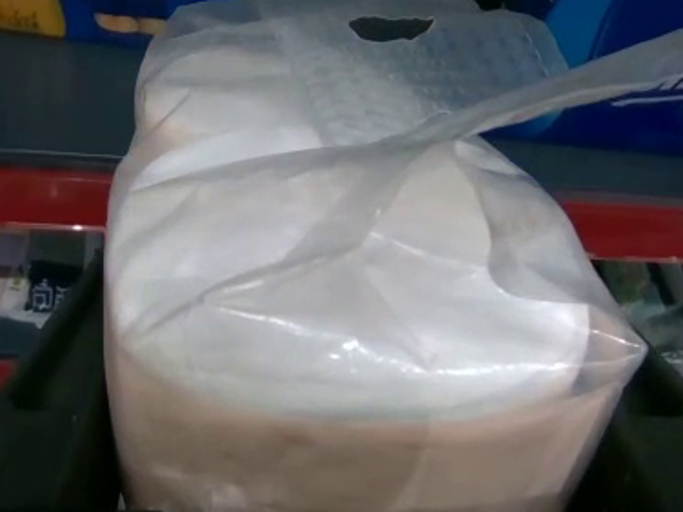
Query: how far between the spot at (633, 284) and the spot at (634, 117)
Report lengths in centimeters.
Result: Close to 51.6 centimeters.
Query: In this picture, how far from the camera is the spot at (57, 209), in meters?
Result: It's 0.332 meters away.
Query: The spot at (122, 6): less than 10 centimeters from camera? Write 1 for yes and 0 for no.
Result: 0
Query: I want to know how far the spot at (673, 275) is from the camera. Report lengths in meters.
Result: About 0.839 meters.
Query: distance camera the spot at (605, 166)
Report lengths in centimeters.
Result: 39.0 centimeters.
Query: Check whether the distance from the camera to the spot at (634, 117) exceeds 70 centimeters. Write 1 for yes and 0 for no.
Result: 0
